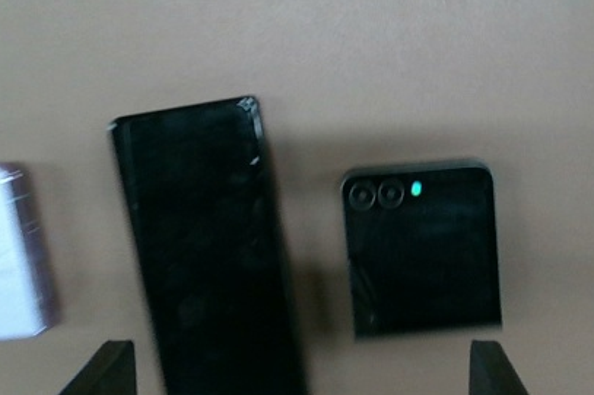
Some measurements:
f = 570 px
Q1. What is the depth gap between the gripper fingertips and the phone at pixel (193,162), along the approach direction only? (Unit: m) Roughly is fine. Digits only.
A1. 0.10

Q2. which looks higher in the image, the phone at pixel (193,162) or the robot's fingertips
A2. the phone at pixel (193,162)

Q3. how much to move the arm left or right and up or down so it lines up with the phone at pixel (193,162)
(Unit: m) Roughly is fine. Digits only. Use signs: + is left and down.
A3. (+0.06, -0.04)

